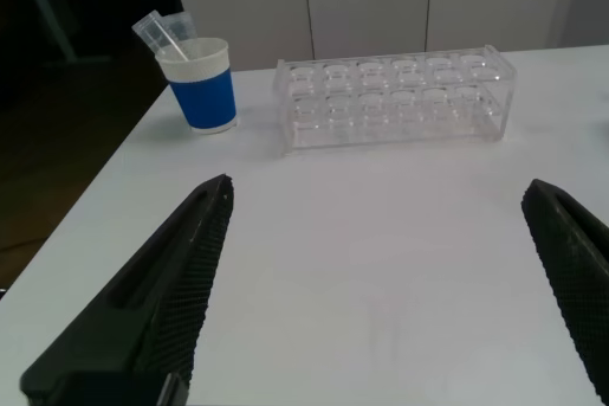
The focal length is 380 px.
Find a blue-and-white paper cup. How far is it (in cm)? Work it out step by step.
Position in the image: (198, 76)
Endpoints: (190, 39), (202, 133)
Span in the image = √((202 − 190)² + (133 − 39)²) = 95 px
Physical span ≈ 10.7 cm
Depth = focal length × physical span / span in the image = 380 × 10.7 / 95 = 42.8 cm
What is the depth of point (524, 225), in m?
0.312
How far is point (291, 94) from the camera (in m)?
0.381
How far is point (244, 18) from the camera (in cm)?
116.7
